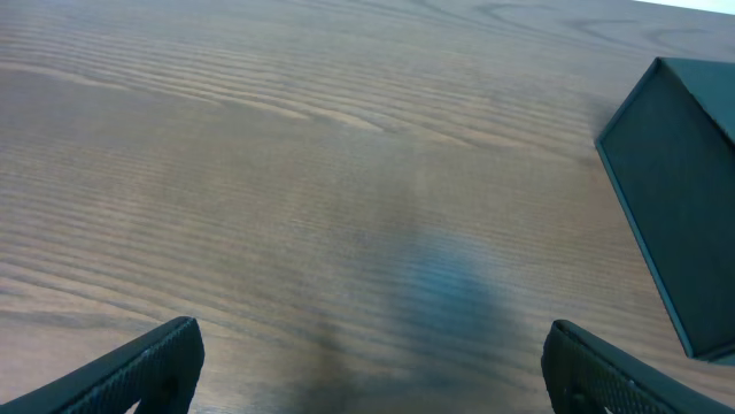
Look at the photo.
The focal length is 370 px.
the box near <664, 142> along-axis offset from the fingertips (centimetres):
17
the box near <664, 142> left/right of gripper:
right
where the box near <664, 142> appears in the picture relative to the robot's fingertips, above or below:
above
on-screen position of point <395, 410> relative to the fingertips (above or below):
below
